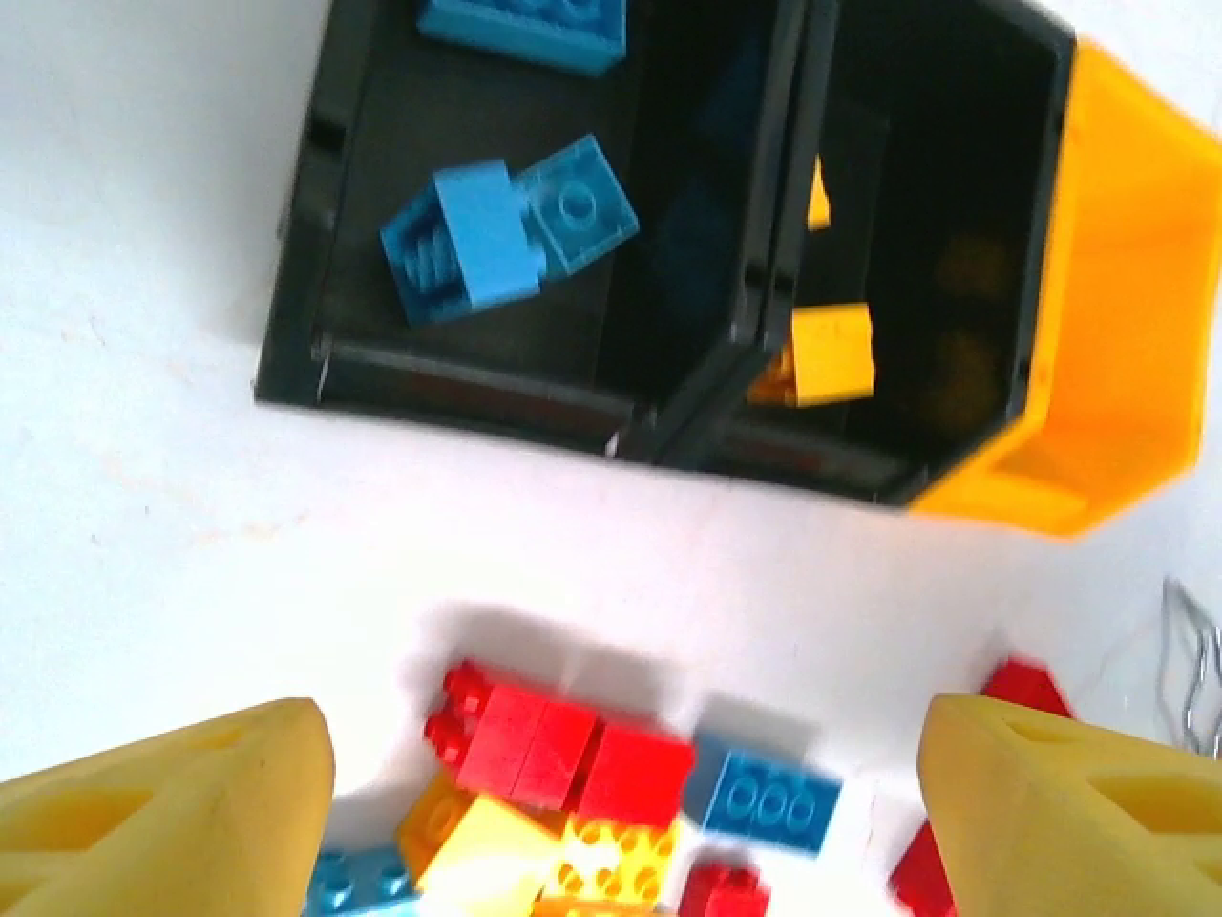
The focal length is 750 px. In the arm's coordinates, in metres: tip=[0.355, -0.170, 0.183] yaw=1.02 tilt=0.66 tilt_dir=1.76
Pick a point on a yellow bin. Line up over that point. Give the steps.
Yellow bin: at (1127, 325)
Spot straight below the gripper: (366, 563)
Gap right in the image ≈ 0.333 m
Gap up in the image ≈ 0.087 m
Image right, in the arm's axes = (cos(yaw), sin(yaw)) = (cos(1.02), sin(1.02)) = (0.523, 0.852)
Image up, in the arm's axes = (-sin(yaw), cos(yaw)) = (-0.852, 0.523)
Move = gap right × image right + gap up × image up = 0.333 × (0.523, 0.852) + 0.087 × (-0.852, 0.523) = (0.100, 0.329) m
Goal = tip + move = (0.355, -0.170) + (0.100, 0.329) = (0.455, 0.159) m
Length of the move = √(0.100² + 0.329²) = 0.344 m
Lined up before moving (within 0.02 m)? 0.344 ≥ 0.02, so no
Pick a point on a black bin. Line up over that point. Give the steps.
Black bin: at (917, 249)
Spot straight below the gripper: (366, 563)
Gap right in the image ≈ 0.213 m
Gap up in the image ≈ 0.113 m
Image right, in the arm's axes = (cos(yaw), sin(yaw)) = (cos(1.02), sin(1.02)) = (0.523, 0.852)
Image up, in the arm's axes = (-sin(yaw), cos(yaw)) = (-0.852, 0.523)
Move = gap right × image right + gap up × image up = 0.213 × (0.523, 0.852) + 0.113 × (-0.852, 0.523) = (0.015, 0.241) m
Goal = tip + move = (0.355, -0.170) + (0.015, 0.241) = (0.370, 0.071) m
Length of the move = √(0.015² + 0.241²) = 0.241 m
Lined up before moving (within 0.02 m)? 0.241 ≥ 0.02, so no
